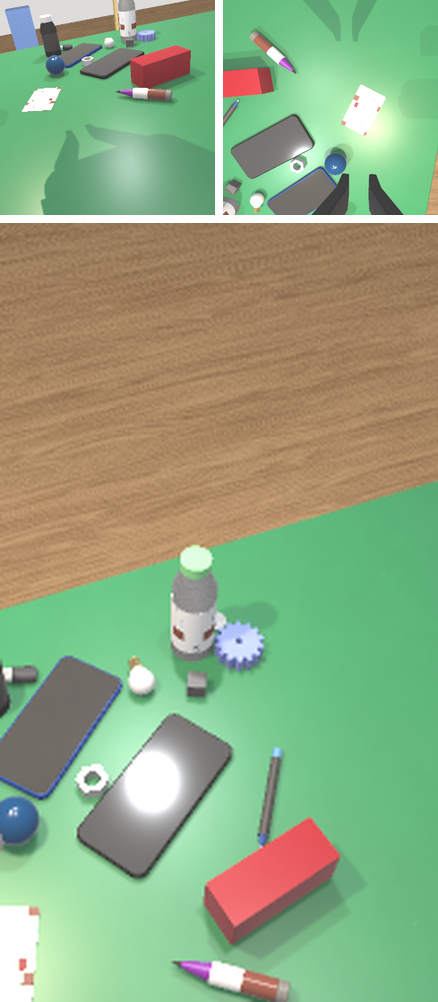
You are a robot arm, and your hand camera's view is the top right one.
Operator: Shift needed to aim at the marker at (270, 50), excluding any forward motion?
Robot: Left 15.5 centimeters / up 10.8 centimeters
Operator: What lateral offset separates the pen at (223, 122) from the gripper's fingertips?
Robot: Left 26.3 centimeters
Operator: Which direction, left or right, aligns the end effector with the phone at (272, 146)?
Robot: Left
